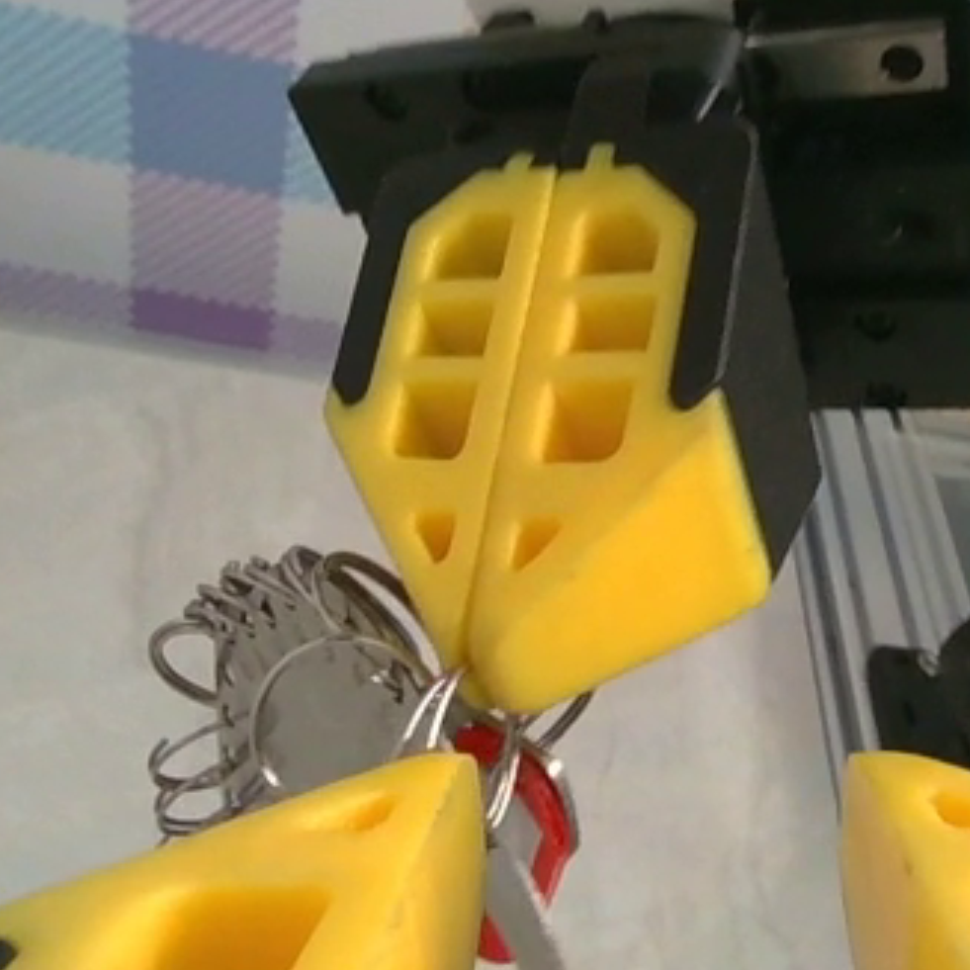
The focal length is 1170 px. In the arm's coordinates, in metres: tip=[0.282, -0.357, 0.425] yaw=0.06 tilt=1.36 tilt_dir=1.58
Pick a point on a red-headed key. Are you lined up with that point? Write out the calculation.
Red-headed key: pixel (541, 823)
Spot straight below the gripper: below the picture
Offset right in the picture ≈ -0.004 m
Offset up in the picture ≈ 0.024 m
Picture right, in the arm's axes = (cos(yaw), sin(yaw)) = (cos(0.06), sin(0.06)) = (0.998, 0.060)
Picture up, in the arm's axes = (-sin(yaw), cos(yaw)) = (-0.060, 0.998)
Move = offset right · picture right + offset up · picture up = -0.004 · (0.998, 0.060) + 0.024 · (-0.060, 0.998) = (-0.005, 0.024) m
Target = tip + move = (0.282, -0.357) + (-0.005, 0.024) = (0.277, -0.333) m
Length of the move = √((-0.005)² + 0.024²) = 0.025 m
Lined up (within 0.02 m)? 0.025 ≥ 0.02, so no
